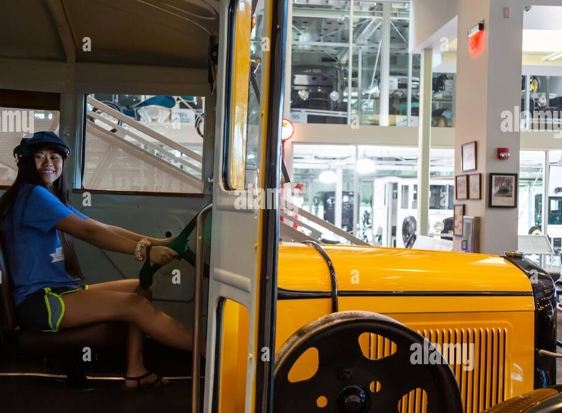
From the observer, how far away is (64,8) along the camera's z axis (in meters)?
3.94

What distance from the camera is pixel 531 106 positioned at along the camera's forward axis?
15.9 m

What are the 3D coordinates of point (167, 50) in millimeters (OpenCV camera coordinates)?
(-834, -1141, 4193)

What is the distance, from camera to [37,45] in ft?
14.3

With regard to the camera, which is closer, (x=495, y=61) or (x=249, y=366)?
(x=249, y=366)

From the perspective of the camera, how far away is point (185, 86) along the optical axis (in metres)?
4.42

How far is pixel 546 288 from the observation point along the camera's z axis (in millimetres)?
2621

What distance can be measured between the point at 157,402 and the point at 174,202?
1937mm

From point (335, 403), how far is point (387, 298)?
556 mm

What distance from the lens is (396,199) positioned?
1453cm

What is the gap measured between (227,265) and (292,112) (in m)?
11.9

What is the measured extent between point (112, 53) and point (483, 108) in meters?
5.19

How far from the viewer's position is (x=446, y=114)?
48.1ft

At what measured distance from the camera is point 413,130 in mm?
13101

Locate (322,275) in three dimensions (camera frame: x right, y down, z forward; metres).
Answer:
(0.17, 0.28, 2.31)

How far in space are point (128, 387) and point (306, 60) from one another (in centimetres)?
1213

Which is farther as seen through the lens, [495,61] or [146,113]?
[495,61]

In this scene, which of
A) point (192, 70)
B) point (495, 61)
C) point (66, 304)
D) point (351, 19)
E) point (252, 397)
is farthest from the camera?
point (351, 19)

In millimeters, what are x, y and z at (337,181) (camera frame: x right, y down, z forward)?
(1423, -625, 14435)

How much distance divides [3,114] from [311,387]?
147 inches

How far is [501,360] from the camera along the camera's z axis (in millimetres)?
2555

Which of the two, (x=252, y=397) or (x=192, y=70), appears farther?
(x=192, y=70)

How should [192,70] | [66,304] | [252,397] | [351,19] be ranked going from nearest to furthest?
[252,397] → [66,304] → [192,70] → [351,19]
